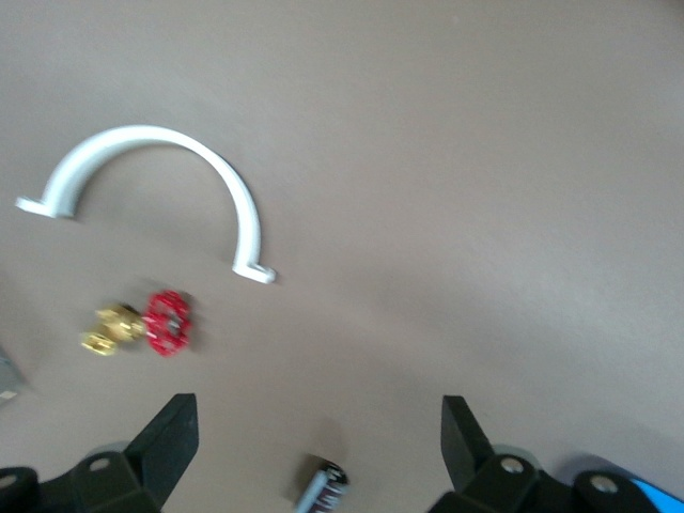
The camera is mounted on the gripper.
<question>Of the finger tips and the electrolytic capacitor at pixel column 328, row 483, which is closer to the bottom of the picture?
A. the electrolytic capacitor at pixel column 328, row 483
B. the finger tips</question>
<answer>A</answer>
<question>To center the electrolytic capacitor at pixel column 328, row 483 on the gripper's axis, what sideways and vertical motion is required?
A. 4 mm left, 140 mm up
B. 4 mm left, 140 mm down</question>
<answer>B</answer>
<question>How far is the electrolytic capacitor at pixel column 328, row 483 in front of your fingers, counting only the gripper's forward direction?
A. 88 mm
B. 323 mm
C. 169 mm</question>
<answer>C</answer>
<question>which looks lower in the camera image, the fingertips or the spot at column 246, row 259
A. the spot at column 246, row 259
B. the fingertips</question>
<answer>B</answer>
